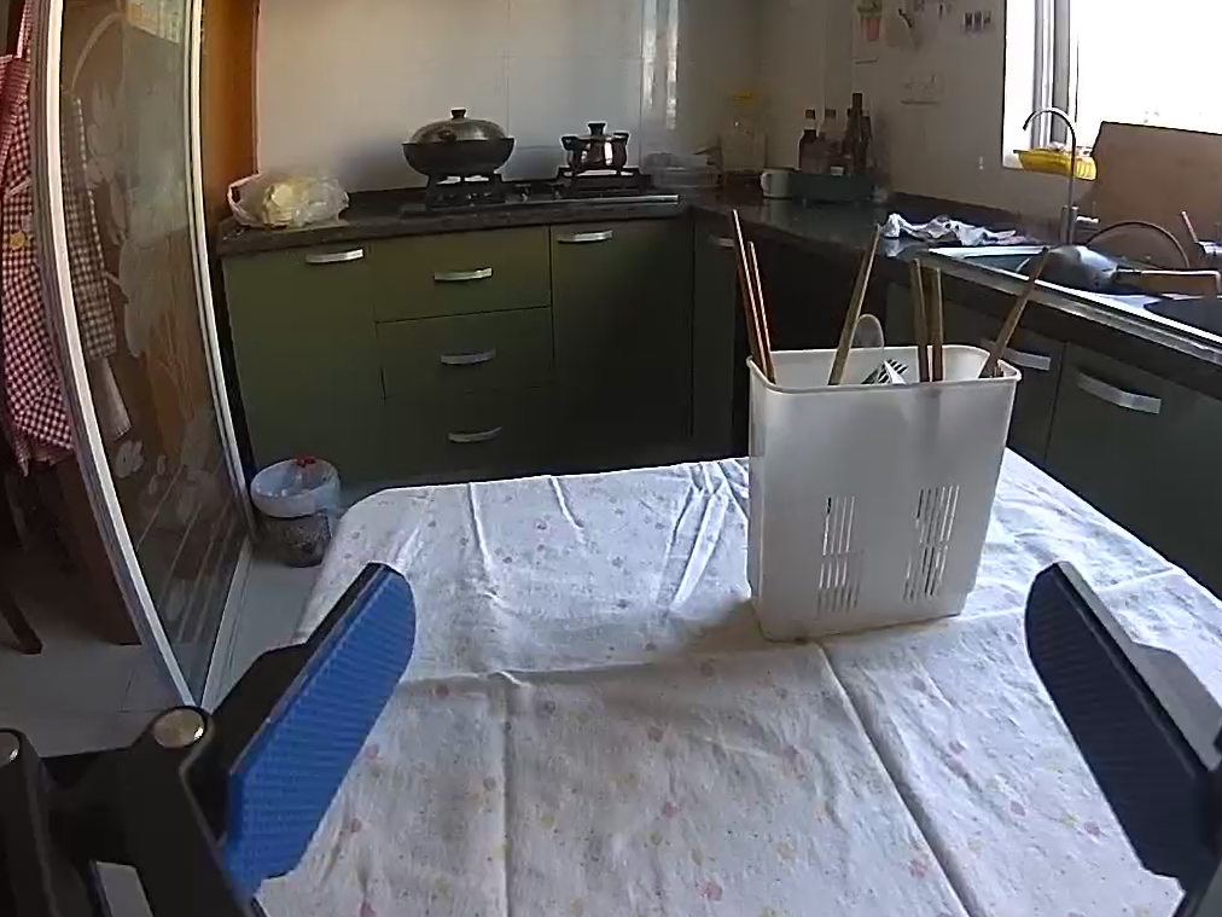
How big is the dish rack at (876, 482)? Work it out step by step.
Physical size ≈ 16.4 cm
Edge pixels: (883, 348), (883, 625)
Apparent size = 625 − 348 = 277 px
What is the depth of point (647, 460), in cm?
221.4
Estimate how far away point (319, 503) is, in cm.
160.0
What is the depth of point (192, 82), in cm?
130.9
